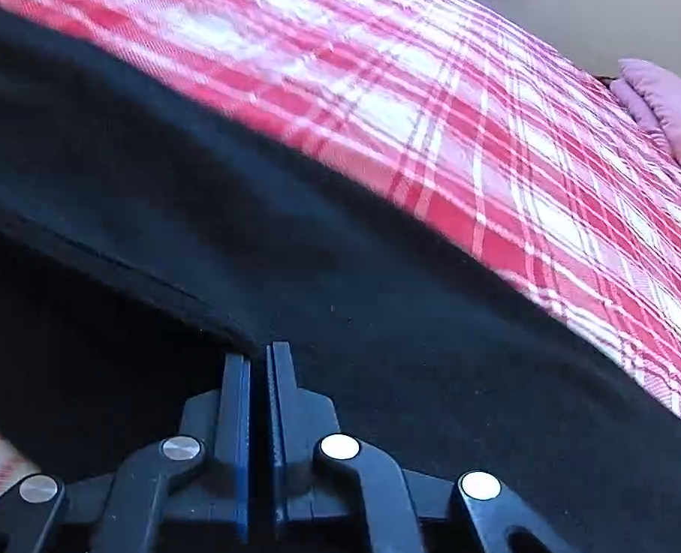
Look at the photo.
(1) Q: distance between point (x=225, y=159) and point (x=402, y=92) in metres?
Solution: about 0.241 m
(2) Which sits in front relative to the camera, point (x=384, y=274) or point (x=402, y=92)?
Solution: point (x=384, y=274)
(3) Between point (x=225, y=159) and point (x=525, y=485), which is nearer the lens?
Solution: point (x=525, y=485)
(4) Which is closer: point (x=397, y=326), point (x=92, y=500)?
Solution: point (x=92, y=500)
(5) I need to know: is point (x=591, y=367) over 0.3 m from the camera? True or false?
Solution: false
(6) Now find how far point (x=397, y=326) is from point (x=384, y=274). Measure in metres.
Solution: about 0.029 m
